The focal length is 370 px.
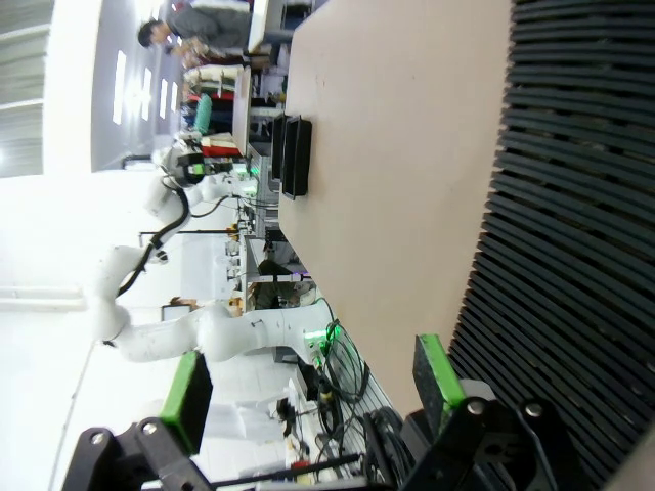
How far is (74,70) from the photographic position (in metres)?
2.997

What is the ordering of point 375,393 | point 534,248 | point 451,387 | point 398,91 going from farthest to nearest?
point 375,393, point 398,91, point 534,248, point 451,387

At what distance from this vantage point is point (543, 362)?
8.10 inches

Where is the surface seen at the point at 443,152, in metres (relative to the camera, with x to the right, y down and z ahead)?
(0.112, -0.098, 0.341)

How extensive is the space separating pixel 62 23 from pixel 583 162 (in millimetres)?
4656

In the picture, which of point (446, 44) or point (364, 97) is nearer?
point (446, 44)

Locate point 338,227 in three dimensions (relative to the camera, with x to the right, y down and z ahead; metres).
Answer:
(0.017, -0.044, 0.628)

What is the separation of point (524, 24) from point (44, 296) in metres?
5.047

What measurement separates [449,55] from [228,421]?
3.982 ft

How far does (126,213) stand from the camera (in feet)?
12.371

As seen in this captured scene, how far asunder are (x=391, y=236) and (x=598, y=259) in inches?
11.48

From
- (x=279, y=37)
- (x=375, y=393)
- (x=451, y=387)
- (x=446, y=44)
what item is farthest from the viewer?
(x=279, y=37)

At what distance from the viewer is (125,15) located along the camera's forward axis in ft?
12.089

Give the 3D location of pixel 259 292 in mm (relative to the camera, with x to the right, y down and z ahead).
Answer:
(-578, 322, 3062)

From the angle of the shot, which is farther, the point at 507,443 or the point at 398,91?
the point at 398,91

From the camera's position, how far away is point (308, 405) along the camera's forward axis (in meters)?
1.205

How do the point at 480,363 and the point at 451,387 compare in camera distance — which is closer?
the point at 451,387

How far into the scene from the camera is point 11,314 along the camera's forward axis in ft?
11.024

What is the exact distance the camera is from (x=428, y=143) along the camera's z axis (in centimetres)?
36.6

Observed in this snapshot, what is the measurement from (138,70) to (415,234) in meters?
6.173

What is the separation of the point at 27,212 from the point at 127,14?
290.3cm

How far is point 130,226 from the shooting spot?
3.827 m

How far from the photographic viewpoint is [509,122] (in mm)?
229
